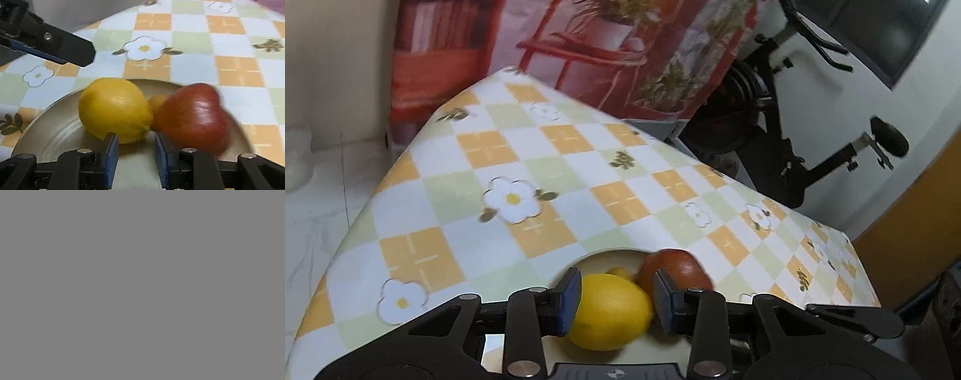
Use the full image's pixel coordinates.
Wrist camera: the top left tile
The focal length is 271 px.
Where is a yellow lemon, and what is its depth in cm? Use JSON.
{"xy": [114, 110], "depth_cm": 20.2}
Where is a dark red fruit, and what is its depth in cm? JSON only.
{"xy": [194, 118], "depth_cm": 18.0}
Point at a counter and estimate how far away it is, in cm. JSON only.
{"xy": [263, 65], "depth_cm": 30.5}
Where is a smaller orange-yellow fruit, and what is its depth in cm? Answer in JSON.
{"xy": [157, 103], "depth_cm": 22.3}
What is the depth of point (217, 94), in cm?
19.2
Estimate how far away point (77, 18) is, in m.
1.227
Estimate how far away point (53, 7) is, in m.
1.209
